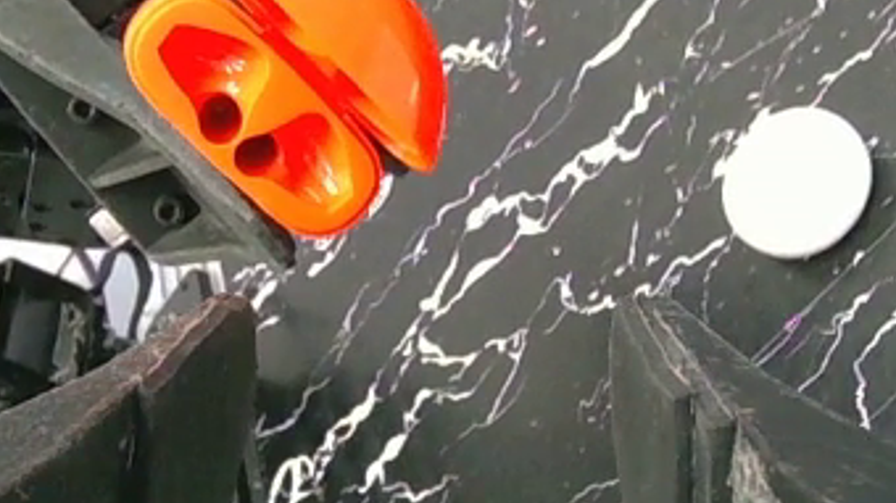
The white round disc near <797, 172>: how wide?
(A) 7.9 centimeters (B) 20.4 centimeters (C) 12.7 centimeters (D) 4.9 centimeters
D
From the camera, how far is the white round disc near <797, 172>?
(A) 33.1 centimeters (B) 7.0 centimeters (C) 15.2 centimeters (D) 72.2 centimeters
A
